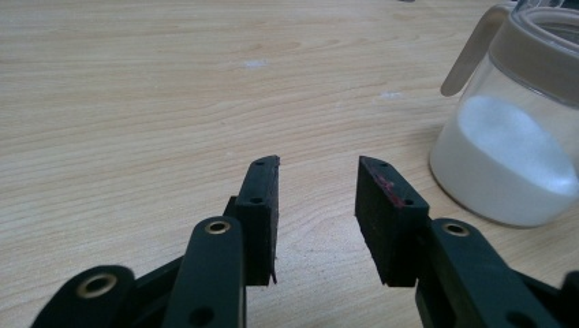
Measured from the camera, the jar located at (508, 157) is 5.8 in away.
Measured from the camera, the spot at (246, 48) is 11.6 in away.
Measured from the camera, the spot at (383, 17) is 16.2 in away.
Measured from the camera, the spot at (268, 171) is 3.6 in away.
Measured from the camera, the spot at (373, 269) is 5.6 in away.
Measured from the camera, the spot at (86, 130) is 7.4 in away.
